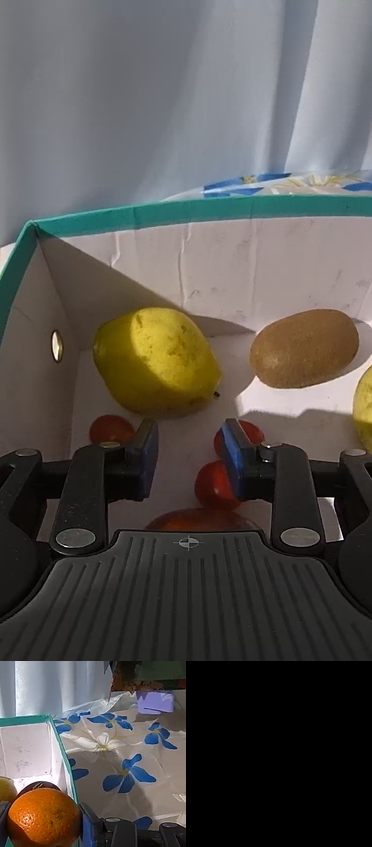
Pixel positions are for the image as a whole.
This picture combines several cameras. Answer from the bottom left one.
Please determine how far apart the orange at (43, 822) and the counter at (161, 776) are. (Unit: cm)
Approximately 34.4 centimetres.

Please determine how far apart the spot at pixel (5, 666) and the spot at pixel (86, 758) are. (Unit: cm)
Approximately 27.7 centimetres.

Please determine how far apart the spot at pixel (175, 817) and the spot at pixel (106, 685) are. (Unit: cm)
Approximately 42.8 centimetres.

Please determine how far apart the spot at pixel (127, 664) and the spot at pixel (78, 777) are. (Unit: cm)
Approximately 21.9 centimetres.

Am I right that the orange at (43, 822) is closer to the camera than the counter at (161, 776), or not? Reply YES or NO.
YES.

